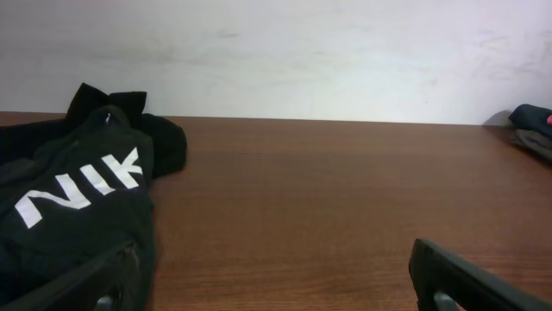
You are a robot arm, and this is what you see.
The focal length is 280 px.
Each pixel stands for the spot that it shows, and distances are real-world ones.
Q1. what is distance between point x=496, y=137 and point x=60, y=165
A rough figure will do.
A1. ~828 millimeters

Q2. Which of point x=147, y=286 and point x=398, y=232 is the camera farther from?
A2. Point x=398, y=232

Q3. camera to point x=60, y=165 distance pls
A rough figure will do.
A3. ~388 millimeters

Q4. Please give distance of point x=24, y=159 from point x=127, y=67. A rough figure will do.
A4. ~248 millimeters

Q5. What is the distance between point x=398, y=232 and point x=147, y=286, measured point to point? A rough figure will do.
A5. ~287 millimeters

